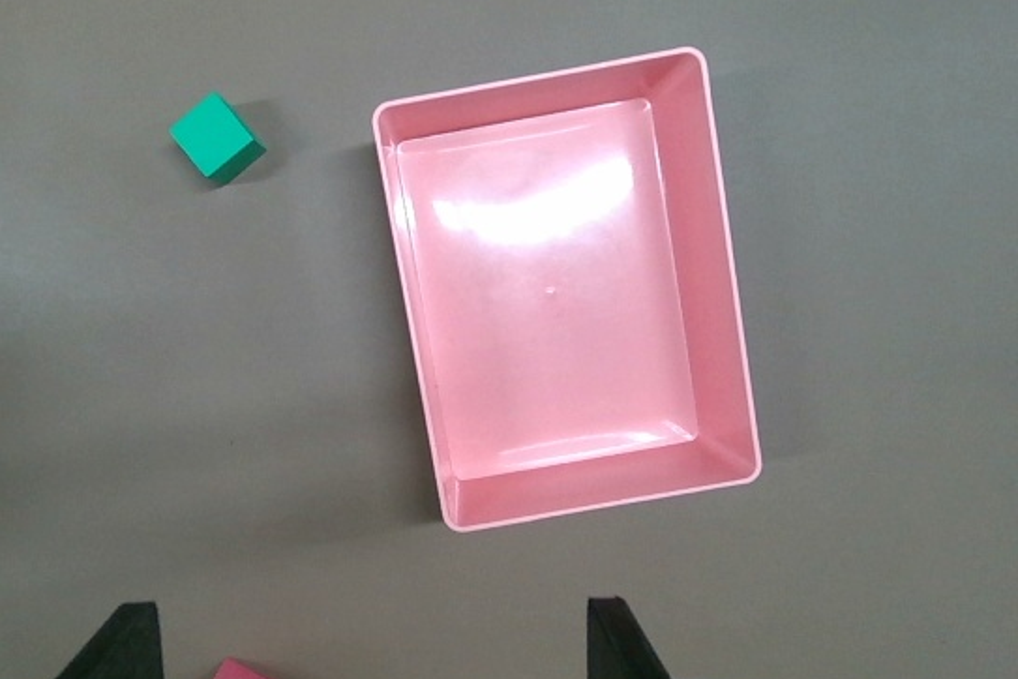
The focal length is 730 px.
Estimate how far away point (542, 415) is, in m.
0.634
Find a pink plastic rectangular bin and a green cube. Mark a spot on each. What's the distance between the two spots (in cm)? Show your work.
Pink plastic rectangular bin: pixel (557, 203), depth ~ 61.4 cm
Green cube: pixel (212, 135), depth ~ 57.0 cm
Gap across the image ~ 28.3 cm
Depth gap = 61.4 - 57.0 = 4.4 cm
Total distance = sqrt(gap across the image**2 + depth gap**2) = sqrt(28.3**2 + 4.4**2) = 28.6 cm
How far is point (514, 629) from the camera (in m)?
0.655
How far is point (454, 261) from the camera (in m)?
0.622
